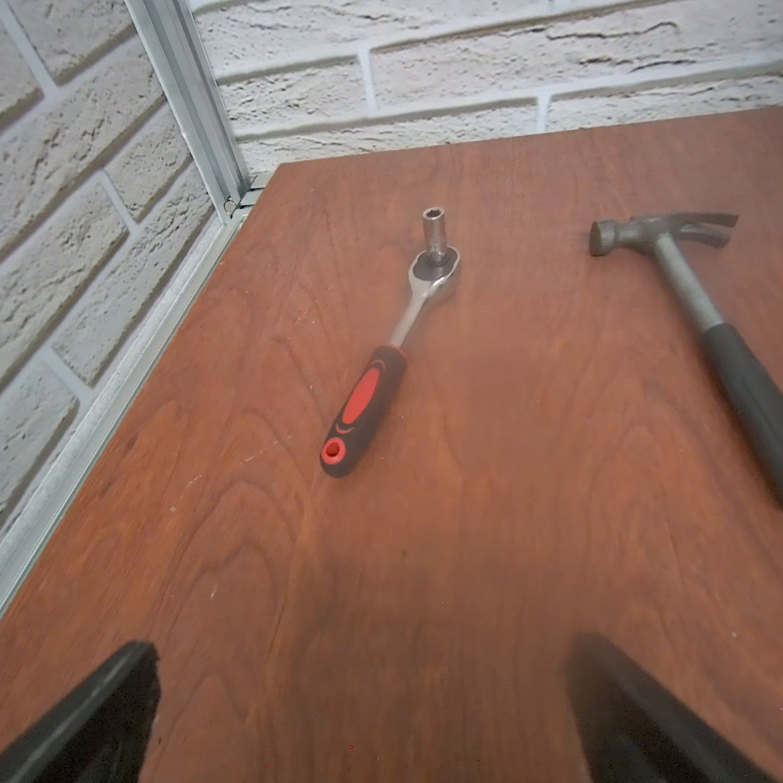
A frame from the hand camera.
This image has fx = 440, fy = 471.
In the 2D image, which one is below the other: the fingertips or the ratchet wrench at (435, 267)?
The fingertips.
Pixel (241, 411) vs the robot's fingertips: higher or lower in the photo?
Higher.
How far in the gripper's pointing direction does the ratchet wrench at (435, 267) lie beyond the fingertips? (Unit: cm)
19.7 cm.
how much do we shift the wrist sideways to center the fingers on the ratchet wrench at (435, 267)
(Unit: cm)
3.9 cm to the right.
